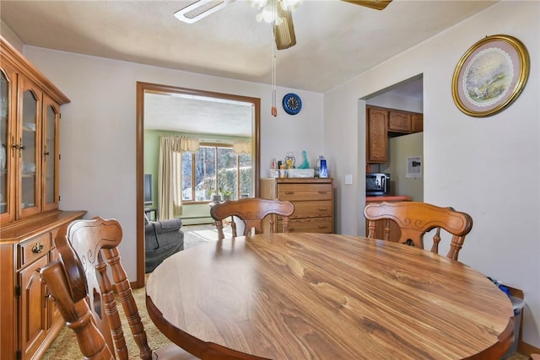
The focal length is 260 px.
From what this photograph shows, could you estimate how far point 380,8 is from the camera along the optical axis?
132 centimetres

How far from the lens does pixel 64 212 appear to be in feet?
7.50

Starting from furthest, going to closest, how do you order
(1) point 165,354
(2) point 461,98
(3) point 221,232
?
1. (2) point 461,98
2. (3) point 221,232
3. (1) point 165,354

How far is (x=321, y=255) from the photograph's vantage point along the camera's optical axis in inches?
44.1

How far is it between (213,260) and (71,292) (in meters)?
0.65

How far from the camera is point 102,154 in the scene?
8.46 ft

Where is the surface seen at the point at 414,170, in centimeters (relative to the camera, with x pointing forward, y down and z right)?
(342, -12, 191)

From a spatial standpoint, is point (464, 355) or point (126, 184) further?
point (126, 184)

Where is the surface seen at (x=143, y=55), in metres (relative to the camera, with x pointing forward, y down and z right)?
(2.49, -1.20, -1.22)

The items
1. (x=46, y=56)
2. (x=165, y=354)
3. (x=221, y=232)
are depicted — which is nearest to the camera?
(x=165, y=354)

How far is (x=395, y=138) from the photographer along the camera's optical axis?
12.1 ft

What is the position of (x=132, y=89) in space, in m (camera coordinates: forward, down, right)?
(2.68, -0.94, -1.42)

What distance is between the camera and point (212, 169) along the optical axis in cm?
716

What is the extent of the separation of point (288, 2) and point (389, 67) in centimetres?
174

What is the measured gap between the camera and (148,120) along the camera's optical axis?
5289 mm

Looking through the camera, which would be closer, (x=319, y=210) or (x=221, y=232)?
(x=221, y=232)

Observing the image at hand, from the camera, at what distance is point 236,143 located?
23.4ft

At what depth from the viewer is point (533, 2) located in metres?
1.60

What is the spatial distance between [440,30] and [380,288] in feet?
7.52

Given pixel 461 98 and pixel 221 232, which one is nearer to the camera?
pixel 221 232

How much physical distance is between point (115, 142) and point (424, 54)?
3.04 meters

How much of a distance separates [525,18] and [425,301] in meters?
2.05

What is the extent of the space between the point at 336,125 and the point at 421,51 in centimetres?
125
